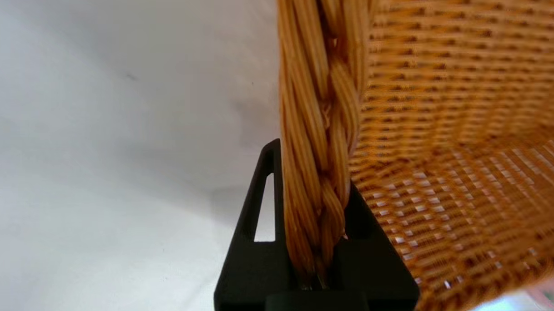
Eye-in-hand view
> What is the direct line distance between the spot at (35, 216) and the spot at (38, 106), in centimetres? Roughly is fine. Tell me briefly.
The Euclidean distance from the spot at (35, 216) to the spot at (38, 106) measures 6cm.
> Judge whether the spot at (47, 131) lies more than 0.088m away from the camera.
yes
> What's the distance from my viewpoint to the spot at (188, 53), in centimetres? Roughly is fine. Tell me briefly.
Looking through the camera, the spot at (188, 53) is about 12cm away.
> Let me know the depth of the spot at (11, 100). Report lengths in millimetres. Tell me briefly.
The spot at (11, 100) lies at roughly 113mm from the camera.
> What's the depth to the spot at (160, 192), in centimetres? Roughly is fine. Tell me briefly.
Measured from the camera, the spot at (160, 192) is 16cm away.
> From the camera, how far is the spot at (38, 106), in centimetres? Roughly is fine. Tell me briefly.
The spot at (38, 106) has a depth from the camera of 12cm.
